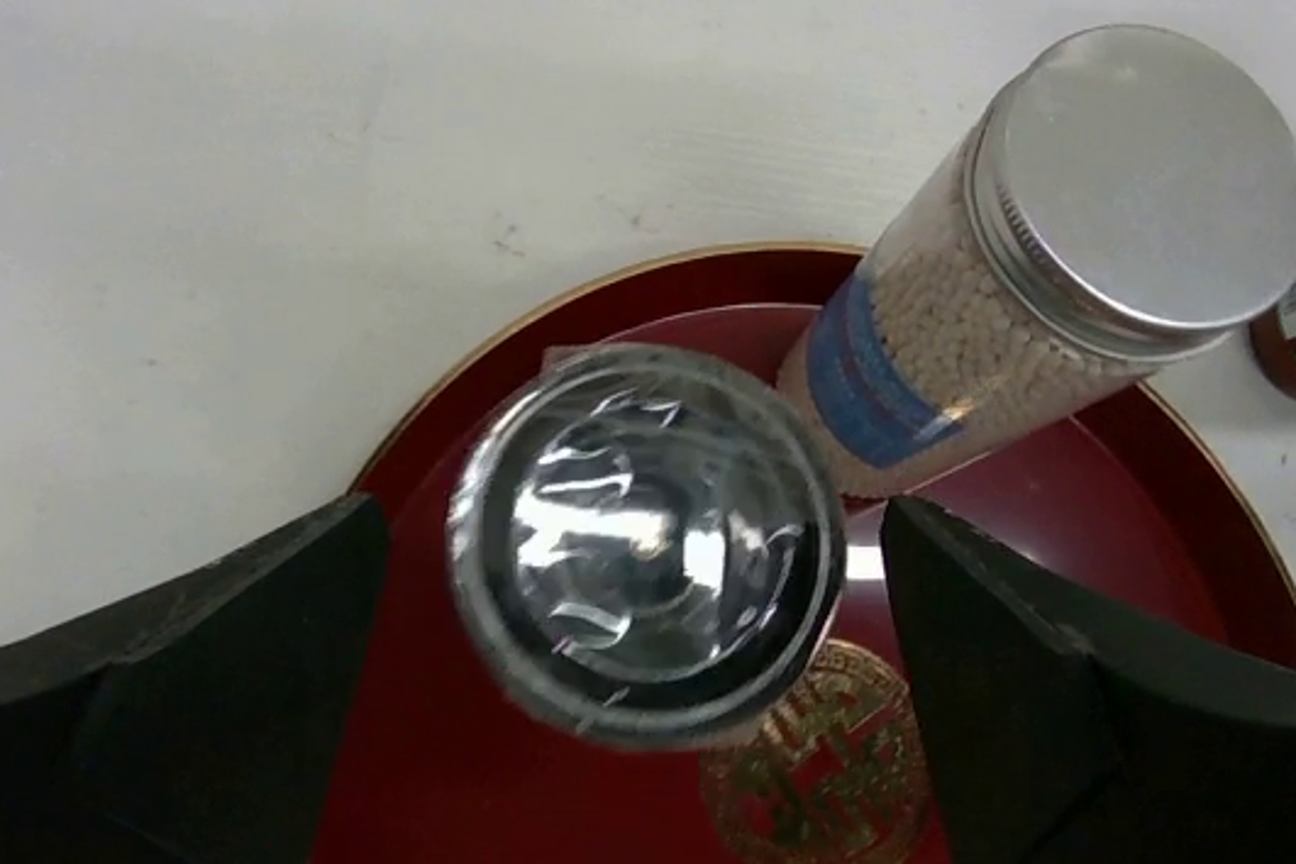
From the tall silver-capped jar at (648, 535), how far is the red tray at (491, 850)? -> Just about 151 mm.
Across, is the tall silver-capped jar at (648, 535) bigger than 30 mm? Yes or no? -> yes
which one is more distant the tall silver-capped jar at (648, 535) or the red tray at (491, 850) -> I'd go with the red tray.
